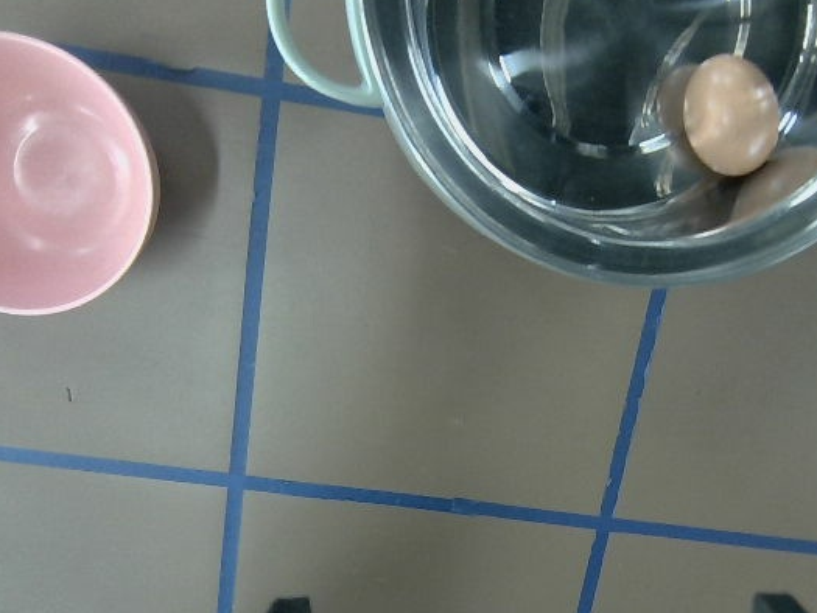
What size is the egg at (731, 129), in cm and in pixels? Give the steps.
Real span ≈ 5.8 cm
Opposite edges: (731, 55), (731, 175)
Span in pixels = 175 − 55 = 120 px
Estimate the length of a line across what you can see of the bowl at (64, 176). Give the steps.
Real span ≈ 12.2 cm
Opposite edges: (63, 52), (63, 310)
Span in pixels = 310 − 52 = 258 px
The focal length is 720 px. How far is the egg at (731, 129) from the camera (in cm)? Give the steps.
Depth = focal length × real span ÷ span in pixels = 720 × 5.8 ÷ 120 = 34.8 cm
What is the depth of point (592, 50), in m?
0.365
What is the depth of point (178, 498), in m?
0.445
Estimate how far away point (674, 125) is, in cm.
36.7
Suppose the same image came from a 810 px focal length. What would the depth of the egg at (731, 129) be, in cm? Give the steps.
Depth = focal length × real span ÷ span in pixels = 810 × 5.8 ÷ 120 = 39.1 cm
